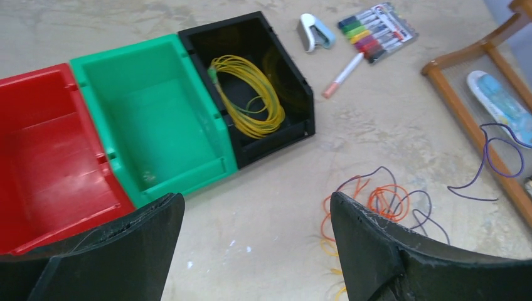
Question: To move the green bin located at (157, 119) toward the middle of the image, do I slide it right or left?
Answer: right

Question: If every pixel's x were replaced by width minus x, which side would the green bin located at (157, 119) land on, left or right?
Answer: right

